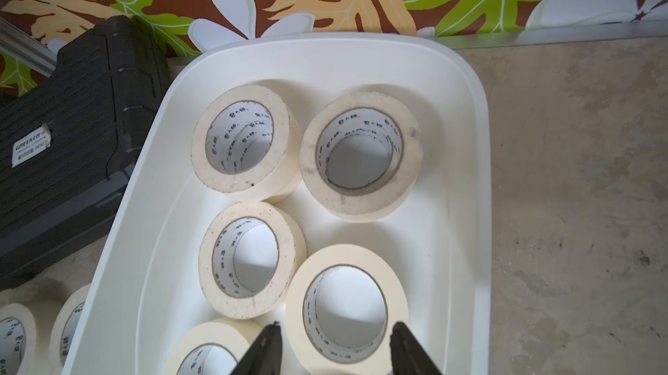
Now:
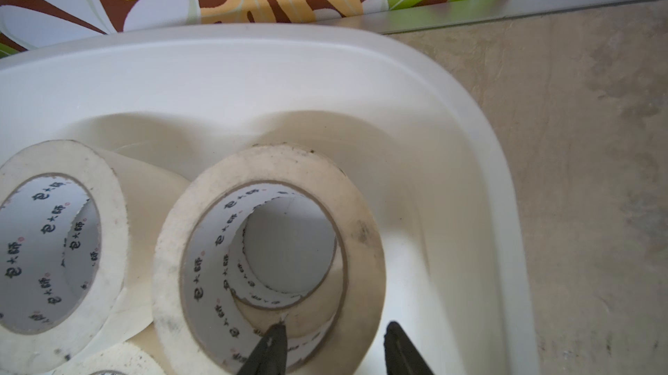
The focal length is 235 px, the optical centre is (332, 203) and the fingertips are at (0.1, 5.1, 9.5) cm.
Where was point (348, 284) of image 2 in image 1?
[403, 155]
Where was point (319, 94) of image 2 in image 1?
[392, 72]
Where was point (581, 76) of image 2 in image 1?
[558, 82]
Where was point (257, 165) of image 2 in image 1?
[360, 100]
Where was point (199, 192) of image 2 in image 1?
[328, 111]
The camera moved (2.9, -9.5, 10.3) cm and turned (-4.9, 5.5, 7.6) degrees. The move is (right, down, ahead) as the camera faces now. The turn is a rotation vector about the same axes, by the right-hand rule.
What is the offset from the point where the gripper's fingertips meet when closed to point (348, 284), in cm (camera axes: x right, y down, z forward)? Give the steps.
Match in image 1: (403, 155)
Lens distortion: small
Without the rotation = (403, 155) rotated by (4.9, -5.5, -7.6) degrees = (372, 127)
Parallax in y = 127 - 284 = -157 px
Pixels from centre = 127 - 203 = -76 px
Depth = (focal length * move down - pixels from centre * move ahead) / parallax = (235 * (-9.5) - (-76) * 10.3) / (-157) = (-2232.5 - (-782.8)) / (-157) = -1449.7 / (-157) = 9.2 cm
Right of the camera ≈ 0.6 cm
Down from the camera ≈ 3.0 cm
From the fingertips = (right, down, depth) - fingertips = (0.6, 3.0, 9.2) - (0.1, 5.1, 9.5) = (0.5, -2.1, -0.3) cm
Between the fingers? no
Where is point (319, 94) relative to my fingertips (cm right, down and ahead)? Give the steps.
Match in image 1: (392, 72)
Lens distortion: small, but non-square pixels can throw off triangulation
Estimated depth ≈ 12.8 cm
Right of the camera ≈ -0.7 cm
Down from the camera ≈ -5.6 cm
From the fingertips = (right, down, depth) - fingertips = (-0.7, -5.6, 12.8) - (0.1, 5.1, 9.5) = (-0.8, -10.7, 3.3) cm
Between the fingers? no
